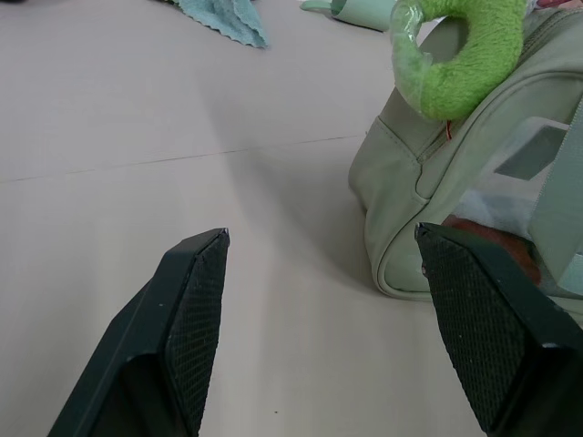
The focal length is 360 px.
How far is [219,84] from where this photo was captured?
1.163ft

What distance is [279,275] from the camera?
217mm

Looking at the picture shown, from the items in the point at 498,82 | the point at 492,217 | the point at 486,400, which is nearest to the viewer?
the point at 486,400

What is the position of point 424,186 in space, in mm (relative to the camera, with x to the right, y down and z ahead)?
(67, -16, 182)

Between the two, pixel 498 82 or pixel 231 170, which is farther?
pixel 231 170

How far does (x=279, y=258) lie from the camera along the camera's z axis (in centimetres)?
22.7

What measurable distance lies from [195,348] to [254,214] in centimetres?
17.8

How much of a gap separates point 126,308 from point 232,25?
0.452 metres

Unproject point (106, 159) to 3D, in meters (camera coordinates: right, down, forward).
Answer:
(-0.126, -0.039, 0.242)

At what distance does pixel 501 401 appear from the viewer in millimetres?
64

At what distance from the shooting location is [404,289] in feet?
0.721

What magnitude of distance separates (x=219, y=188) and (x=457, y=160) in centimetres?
15.6

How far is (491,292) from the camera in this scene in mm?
67

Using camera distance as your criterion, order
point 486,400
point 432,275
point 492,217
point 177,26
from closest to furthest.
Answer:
1. point 486,400
2. point 432,275
3. point 492,217
4. point 177,26

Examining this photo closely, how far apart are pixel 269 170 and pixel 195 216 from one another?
78 millimetres

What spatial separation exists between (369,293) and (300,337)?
0.059 m

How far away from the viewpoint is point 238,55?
1.360 feet

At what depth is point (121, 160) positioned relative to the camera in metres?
0.245

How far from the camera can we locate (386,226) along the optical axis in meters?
0.206

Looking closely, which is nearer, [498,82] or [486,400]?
[486,400]

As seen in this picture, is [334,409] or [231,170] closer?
[334,409]

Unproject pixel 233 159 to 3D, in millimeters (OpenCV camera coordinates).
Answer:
(-45, -46, 281)

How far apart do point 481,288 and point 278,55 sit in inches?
17.06
